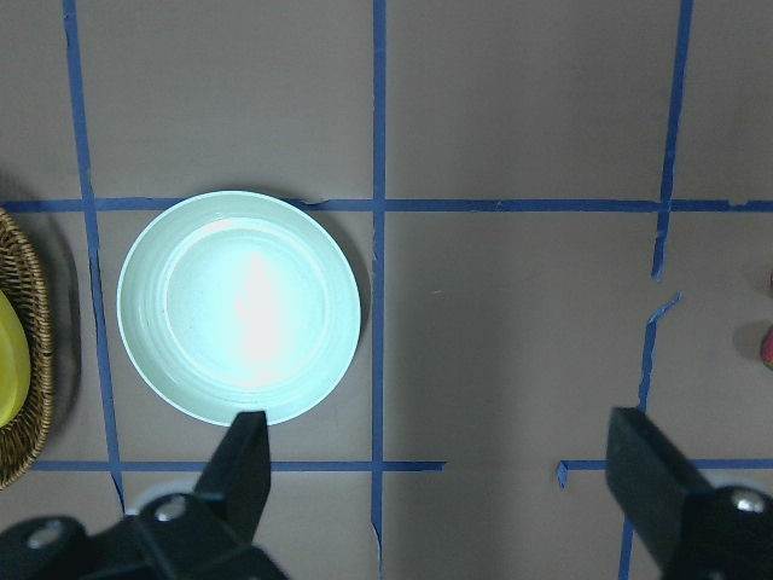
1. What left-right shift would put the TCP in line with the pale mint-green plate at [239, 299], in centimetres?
left by 14.9
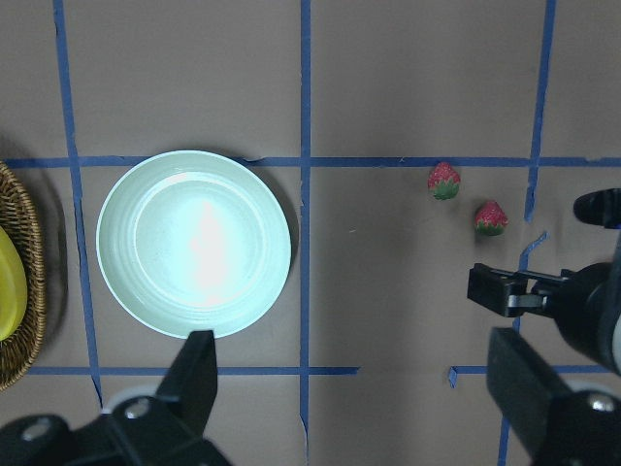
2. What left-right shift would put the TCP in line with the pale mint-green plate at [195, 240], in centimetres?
left by 14.6
